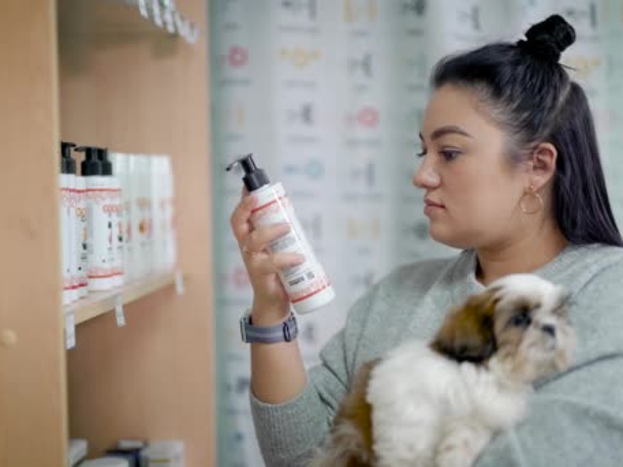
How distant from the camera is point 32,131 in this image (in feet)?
3.62

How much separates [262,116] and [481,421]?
139 cm

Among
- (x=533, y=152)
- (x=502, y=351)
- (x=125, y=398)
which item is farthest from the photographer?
(x=125, y=398)

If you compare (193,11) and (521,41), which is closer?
(521,41)

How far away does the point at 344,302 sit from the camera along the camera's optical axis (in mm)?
2217

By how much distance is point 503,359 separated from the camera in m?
1.01

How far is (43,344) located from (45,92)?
1.26 ft

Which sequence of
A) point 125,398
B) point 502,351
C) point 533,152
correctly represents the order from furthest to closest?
point 125,398
point 533,152
point 502,351

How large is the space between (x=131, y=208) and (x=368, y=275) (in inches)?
33.1

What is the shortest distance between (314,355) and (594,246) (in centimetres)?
112

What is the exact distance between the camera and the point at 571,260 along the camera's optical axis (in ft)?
4.10

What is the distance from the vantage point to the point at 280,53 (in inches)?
86.2

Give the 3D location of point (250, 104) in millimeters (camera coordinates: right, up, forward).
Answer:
(-183, 389, 2205)

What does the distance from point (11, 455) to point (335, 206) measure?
4.16 ft

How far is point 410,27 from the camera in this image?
2.16 metres

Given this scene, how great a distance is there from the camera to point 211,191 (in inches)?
87.4

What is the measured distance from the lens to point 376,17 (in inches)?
85.5

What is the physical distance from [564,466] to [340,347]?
56 centimetres

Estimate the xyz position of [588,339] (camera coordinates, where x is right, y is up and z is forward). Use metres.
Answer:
(0.41, -0.16, 1.07)

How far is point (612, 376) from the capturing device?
1.03 m

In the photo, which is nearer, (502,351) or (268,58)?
(502,351)

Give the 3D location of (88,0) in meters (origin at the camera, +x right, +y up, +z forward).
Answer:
(-0.53, 0.55, 1.75)
